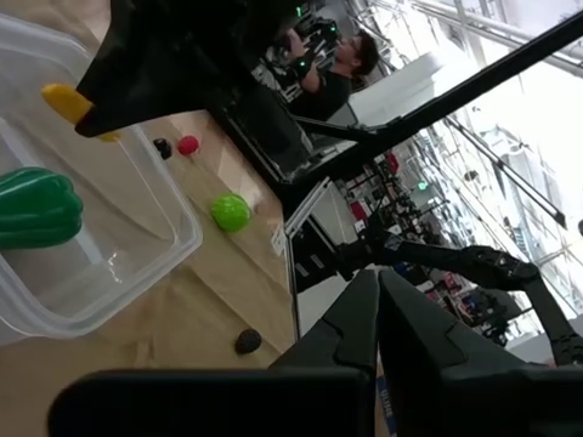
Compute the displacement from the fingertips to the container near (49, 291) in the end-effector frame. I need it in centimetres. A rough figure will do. Travel 19 cm left, 7 cm down and 11 cm forward.
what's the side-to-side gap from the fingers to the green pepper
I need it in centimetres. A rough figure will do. Estimate: 18 cm left.
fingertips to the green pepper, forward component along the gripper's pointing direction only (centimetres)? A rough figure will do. 10 cm or so.
